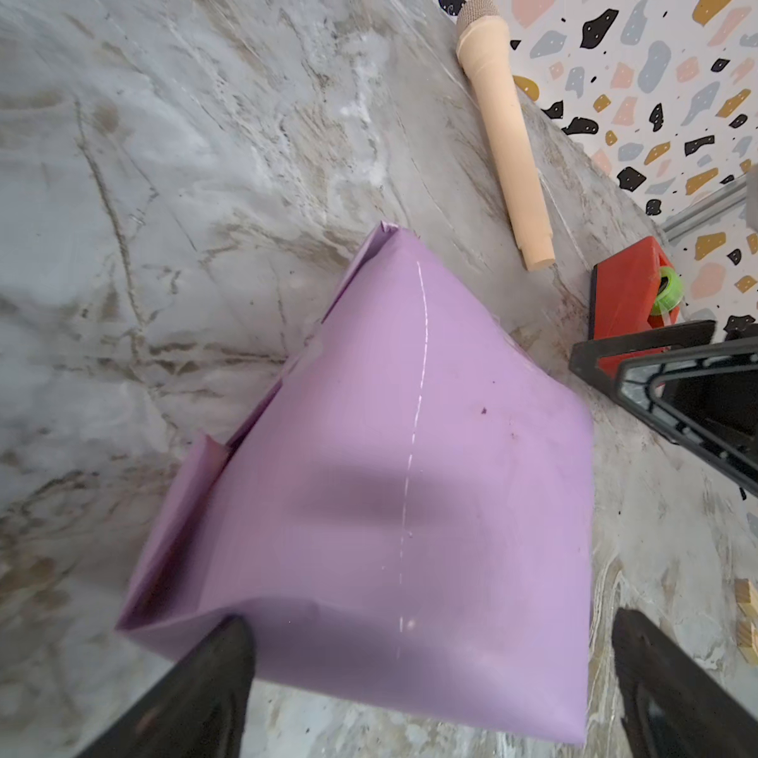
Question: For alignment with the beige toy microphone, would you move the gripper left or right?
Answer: Right

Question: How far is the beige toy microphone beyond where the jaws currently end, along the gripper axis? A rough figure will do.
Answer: About 399 mm

